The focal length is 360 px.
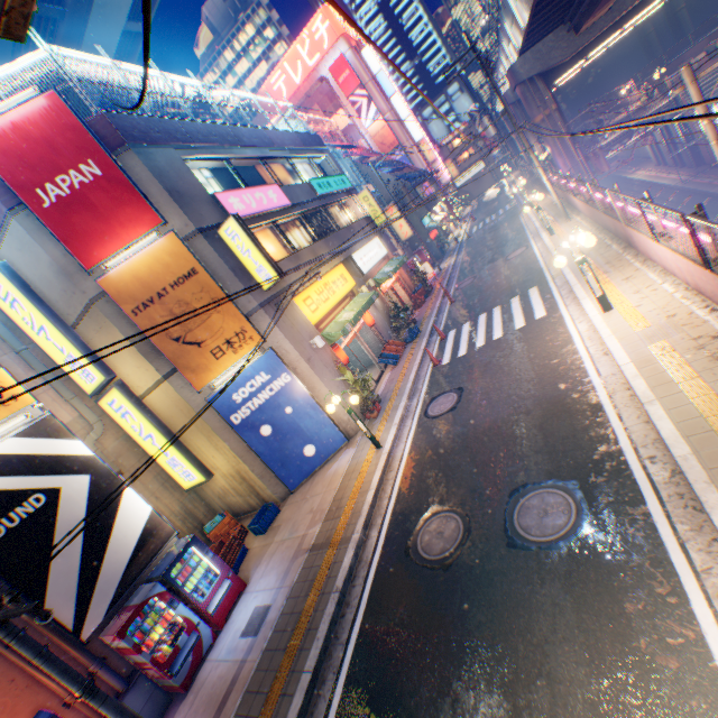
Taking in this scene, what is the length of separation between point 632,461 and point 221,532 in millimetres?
12645

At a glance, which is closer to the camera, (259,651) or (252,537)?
(259,651)

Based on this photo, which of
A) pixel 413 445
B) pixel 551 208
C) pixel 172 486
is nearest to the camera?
pixel 413 445

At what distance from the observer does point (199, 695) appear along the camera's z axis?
747cm

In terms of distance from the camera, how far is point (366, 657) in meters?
6.02

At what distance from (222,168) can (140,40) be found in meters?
18.0

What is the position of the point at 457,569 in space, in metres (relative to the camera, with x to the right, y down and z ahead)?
(1.73, 3.70, 6.31)

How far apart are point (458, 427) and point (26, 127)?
1447 cm

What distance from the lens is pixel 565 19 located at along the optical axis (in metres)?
23.8

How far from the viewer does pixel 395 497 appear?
909cm

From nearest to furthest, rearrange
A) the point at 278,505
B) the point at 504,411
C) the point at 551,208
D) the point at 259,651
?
the point at 259,651
the point at 504,411
the point at 278,505
the point at 551,208

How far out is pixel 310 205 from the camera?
60.3ft

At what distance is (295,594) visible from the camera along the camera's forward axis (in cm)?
815

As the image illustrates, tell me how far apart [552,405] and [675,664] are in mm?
5053

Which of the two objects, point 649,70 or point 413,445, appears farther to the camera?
point 649,70

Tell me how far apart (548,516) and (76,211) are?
1388 centimetres

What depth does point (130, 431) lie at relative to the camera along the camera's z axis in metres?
12.8

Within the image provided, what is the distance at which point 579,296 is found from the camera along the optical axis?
11.1 metres

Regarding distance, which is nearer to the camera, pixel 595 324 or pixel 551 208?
pixel 595 324

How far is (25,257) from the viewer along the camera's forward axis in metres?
10.6

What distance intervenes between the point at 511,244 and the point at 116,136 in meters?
21.2

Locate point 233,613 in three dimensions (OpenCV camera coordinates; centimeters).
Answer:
(-315, 640, 904)

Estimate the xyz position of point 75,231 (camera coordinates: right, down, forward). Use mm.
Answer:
(-8131, -3655, 10305)
